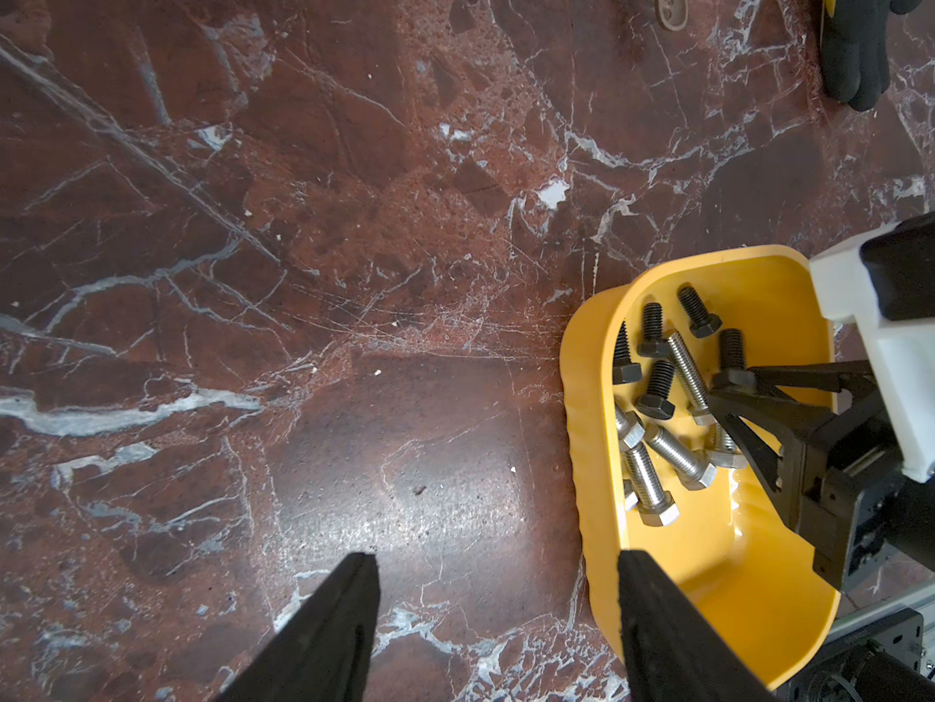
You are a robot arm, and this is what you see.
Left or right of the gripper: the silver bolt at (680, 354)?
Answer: right
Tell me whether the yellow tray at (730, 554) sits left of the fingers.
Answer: no
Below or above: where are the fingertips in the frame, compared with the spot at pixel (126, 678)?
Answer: above
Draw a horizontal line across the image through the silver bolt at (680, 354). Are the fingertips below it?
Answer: yes
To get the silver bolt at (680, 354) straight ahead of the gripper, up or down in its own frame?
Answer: down
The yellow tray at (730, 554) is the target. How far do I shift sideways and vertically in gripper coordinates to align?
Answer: 17.8 centimeters to the right, 17.7 centimeters down
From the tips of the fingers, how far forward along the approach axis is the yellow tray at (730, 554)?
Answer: about 13.9 centimeters
